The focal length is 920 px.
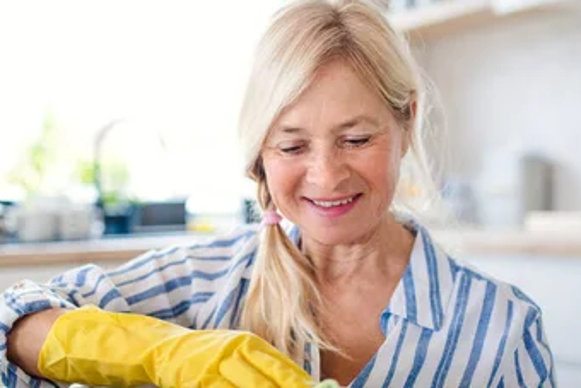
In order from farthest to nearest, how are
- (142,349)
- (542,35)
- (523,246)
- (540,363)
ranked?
(542,35) → (523,246) → (540,363) → (142,349)

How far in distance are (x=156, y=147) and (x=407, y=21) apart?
979 mm

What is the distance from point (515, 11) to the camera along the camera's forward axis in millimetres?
2787

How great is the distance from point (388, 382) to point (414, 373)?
0.03 meters

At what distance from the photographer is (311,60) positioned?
48.2 inches

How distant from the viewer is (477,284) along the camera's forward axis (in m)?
1.21

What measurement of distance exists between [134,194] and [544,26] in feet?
4.85

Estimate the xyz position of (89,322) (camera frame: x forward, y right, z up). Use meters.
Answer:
(1.02, -0.23, -0.14)

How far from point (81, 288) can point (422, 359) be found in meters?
0.48

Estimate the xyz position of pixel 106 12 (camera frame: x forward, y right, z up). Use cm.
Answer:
(327, -65, 64)

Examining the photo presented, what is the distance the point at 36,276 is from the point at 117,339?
4.77 ft

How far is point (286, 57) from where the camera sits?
1.24m

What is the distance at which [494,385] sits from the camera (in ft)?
3.70

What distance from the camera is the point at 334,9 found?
4.23 ft

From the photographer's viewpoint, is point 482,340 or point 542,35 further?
point 542,35

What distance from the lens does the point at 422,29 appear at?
3253 millimetres

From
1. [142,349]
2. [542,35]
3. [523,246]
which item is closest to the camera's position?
[142,349]

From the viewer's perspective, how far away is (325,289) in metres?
1.38

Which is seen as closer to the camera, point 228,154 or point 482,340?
point 482,340

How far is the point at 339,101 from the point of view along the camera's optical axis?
48.7 inches

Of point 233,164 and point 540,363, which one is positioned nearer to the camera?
point 540,363

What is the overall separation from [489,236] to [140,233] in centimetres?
116

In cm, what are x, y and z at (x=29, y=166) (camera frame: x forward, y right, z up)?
(310, -89, 9)
